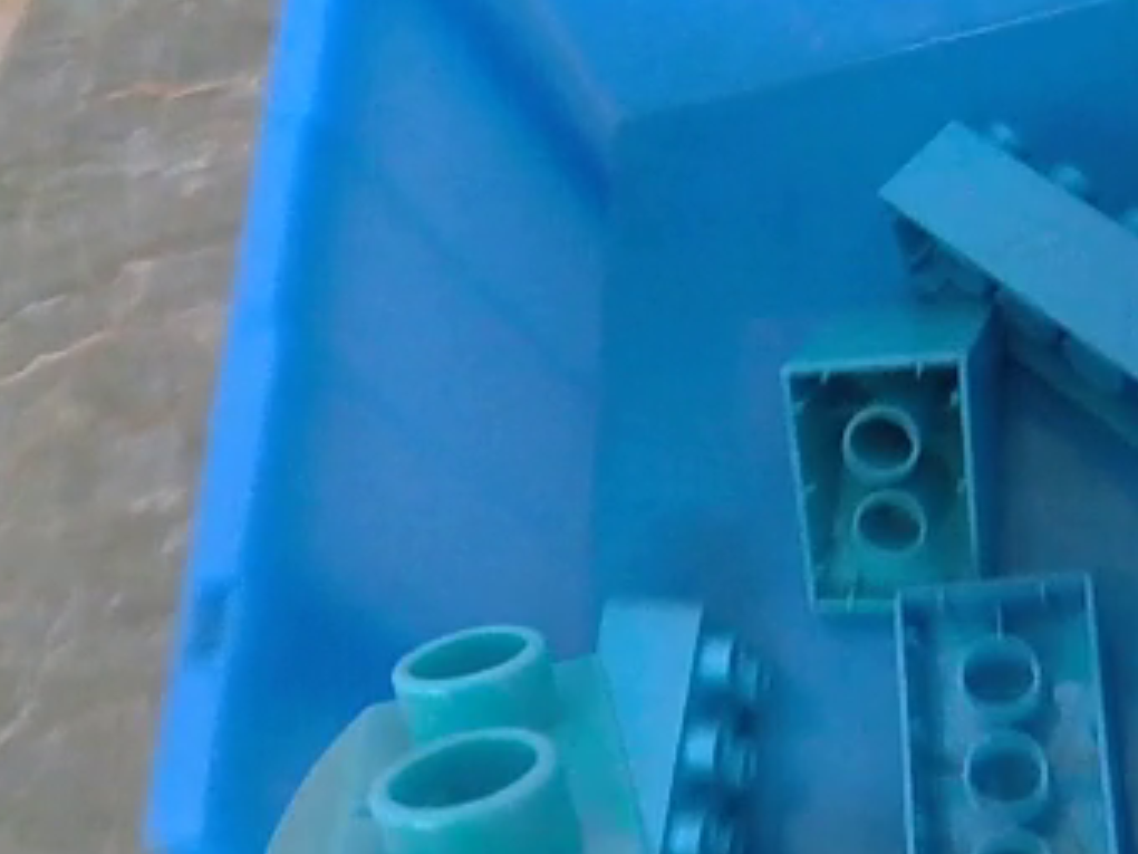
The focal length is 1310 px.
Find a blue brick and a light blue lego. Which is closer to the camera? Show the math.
Blue brick: at (891, 403), depth ≈ 22.7 cm
Light blue lego: at (1015, 835), depth ≈ 20.6 cm
Comparison: 20.6 < 22.7
Answer: light blue lego
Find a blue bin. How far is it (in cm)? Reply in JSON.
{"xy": [624, 35], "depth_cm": 28.8}
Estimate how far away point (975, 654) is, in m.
0.216
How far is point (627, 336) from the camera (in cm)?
29.6
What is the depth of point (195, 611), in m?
0.186
